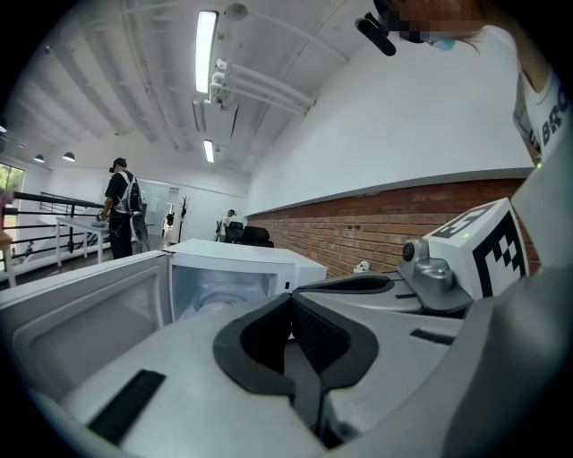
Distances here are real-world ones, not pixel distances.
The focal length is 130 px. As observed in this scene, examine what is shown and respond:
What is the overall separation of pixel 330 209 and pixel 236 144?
326.6 cm

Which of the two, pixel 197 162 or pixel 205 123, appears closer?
pixel 205 123

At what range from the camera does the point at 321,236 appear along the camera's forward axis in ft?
4.00

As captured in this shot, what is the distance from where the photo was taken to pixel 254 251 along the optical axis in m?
0.47

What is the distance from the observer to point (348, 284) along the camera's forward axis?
0.12m

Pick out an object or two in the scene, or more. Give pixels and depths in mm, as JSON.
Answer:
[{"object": "plate", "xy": [214, 300], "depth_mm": 436}]

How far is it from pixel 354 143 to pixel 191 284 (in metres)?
1.24

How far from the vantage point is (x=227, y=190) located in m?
4.43

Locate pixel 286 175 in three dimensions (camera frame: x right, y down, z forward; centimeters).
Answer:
(-0.4, -71.3, 181.0)

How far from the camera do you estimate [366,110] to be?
716mm

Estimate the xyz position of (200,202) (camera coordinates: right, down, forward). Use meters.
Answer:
(-2.871, -0.809, 3.996)

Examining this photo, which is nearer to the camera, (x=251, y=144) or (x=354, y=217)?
(x=354, y=217)

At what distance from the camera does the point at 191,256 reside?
0.28 meters

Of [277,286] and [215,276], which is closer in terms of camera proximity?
[277,286]

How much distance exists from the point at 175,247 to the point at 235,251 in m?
0.17

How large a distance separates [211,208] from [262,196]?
245.8 cm

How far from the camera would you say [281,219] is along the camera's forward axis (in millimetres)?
2079

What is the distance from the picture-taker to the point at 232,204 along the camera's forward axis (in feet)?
14.88
